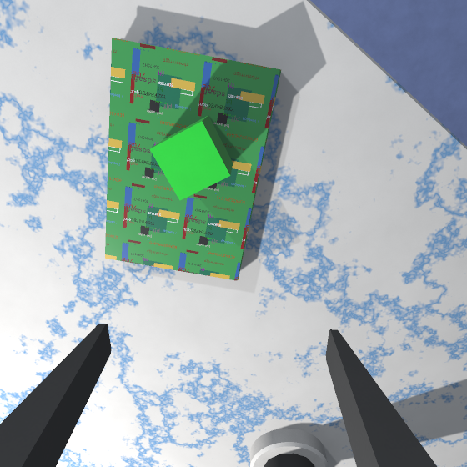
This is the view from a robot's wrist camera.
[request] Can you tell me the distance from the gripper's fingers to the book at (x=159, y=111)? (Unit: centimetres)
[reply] 17.9 centimetres.
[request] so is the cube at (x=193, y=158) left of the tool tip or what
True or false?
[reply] True.
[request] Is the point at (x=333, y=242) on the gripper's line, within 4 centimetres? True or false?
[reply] False.
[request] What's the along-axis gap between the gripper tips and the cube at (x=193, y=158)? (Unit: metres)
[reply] 0.107 metres.
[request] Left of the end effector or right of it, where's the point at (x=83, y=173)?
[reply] Left.
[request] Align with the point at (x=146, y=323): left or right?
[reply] Left.
